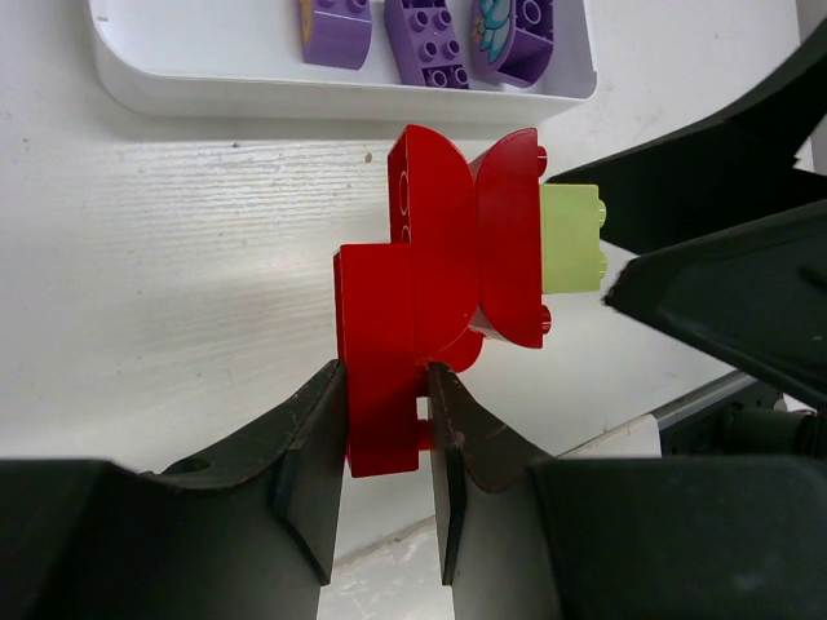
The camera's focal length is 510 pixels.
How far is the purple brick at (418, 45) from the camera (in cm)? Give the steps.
Physical size ≈ 3.5 cm
Endpoints: (394, 52), (455, 36)
Size in pixels = √((455 - 394)² + (52 - 36)²) = 63 px
Depth = focal length · physical size / size in pixels = 510 · 3.5 / 63 = 28.3 cm
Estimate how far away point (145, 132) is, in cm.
21.9
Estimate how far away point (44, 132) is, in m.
0.200
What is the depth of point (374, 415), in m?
0.140
